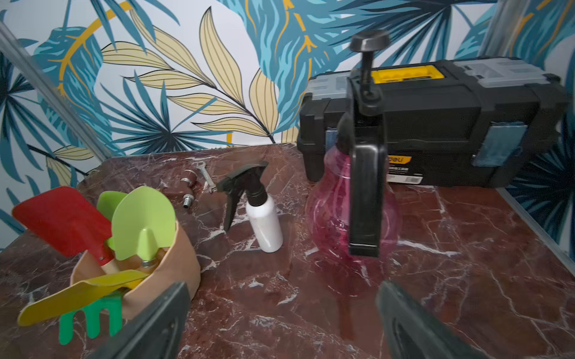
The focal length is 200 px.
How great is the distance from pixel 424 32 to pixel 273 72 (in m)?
0.36

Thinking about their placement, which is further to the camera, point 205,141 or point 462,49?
point 205,141

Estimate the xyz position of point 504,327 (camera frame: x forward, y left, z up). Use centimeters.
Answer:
(25.5, -28.0, -17.8)

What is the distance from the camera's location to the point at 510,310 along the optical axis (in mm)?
266

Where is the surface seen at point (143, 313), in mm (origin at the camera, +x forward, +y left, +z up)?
(73, 51, -47)

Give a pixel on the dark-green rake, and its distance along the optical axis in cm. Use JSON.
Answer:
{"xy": [90, 317], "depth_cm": 22.9}

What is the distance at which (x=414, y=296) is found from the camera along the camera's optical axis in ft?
0.96

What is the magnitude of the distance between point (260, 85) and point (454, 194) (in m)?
0.52

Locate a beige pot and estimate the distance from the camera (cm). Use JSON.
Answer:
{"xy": [177, 261], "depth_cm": 28.3}

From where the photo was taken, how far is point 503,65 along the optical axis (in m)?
0.36

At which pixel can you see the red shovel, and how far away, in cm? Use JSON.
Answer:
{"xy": [62, 220], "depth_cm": 26.4}

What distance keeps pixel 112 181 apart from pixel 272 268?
1.980 feet

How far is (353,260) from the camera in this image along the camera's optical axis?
343 millimetres

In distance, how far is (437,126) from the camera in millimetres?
340

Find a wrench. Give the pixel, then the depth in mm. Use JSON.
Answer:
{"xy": [207, 175], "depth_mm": 571}

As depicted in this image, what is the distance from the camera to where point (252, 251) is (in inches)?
15.19

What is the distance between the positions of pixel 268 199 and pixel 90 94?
2.367 ft

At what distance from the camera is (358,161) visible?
17.9 cm

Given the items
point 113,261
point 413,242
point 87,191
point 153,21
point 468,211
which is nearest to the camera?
point 113,261

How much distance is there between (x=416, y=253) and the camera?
336 mm

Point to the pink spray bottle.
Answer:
(329, 211)

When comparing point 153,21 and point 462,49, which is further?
point 153,21
